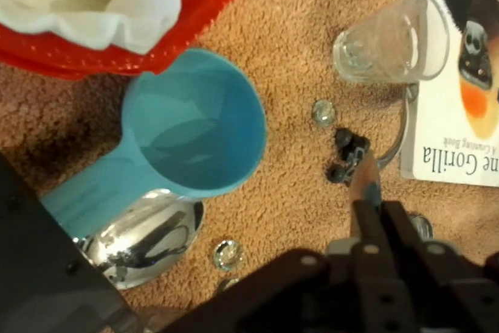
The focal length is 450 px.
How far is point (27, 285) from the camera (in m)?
0.152
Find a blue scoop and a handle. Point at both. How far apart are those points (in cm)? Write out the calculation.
Blue scoop: pixel (189, 151), depth ~ 23.6 cm
Handle: pixel (92, 198), depth ~ 18.0 cm
Gap across the image ~ 3.5 cm
Depth gap = 23.6 - 18.0 = 5.6 cm
Distance = sqrt(gap across the image**2 + depth gap**2) = sqrt(3.5**2 + 5.6**2) = 6.6 cm
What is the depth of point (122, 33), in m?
0.149
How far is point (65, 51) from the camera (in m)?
0.155
